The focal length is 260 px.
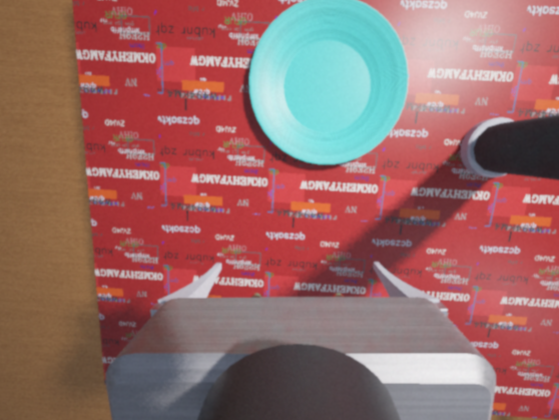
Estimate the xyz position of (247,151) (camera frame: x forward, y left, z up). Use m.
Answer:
(0.432, 0.050, 0.097)

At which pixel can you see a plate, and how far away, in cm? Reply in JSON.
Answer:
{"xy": [329, 79], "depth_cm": 39.4}

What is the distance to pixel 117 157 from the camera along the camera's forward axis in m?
0.452

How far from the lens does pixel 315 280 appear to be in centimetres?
47.3

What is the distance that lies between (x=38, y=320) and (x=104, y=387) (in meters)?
0.509

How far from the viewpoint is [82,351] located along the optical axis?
1504mm

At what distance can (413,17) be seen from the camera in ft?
1.210

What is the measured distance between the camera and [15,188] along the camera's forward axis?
1.326 m

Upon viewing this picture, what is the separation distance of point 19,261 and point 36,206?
1.034 ft

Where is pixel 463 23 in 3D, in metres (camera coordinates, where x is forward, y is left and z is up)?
(0.365, -0.275, 0.278)

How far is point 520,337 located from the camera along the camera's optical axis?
18.33 inches

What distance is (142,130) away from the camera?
43.9 centimetres

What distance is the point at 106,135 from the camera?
446 millimetres
